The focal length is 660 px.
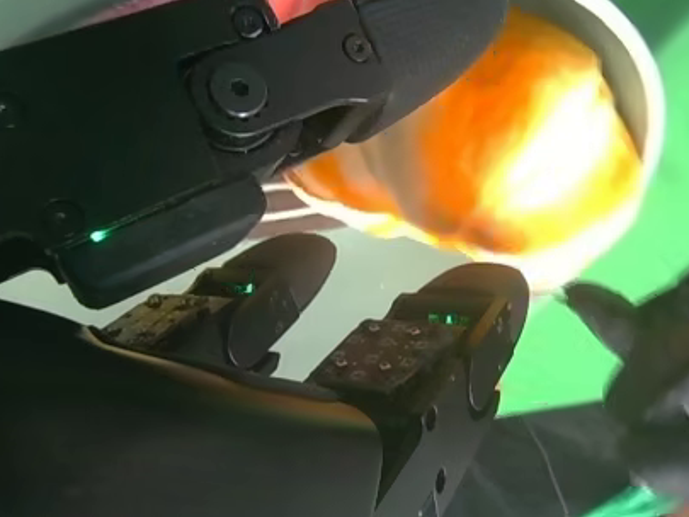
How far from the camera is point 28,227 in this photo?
0.069 meters

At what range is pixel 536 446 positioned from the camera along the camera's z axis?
1044mm

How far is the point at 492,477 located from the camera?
39.37 inches

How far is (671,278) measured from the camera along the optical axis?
1.644ft

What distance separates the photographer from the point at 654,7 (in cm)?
24.9

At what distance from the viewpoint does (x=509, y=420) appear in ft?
3.463

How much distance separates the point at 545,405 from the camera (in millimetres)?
707

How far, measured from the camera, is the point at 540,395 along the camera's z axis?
668mm

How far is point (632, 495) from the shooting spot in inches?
41.08
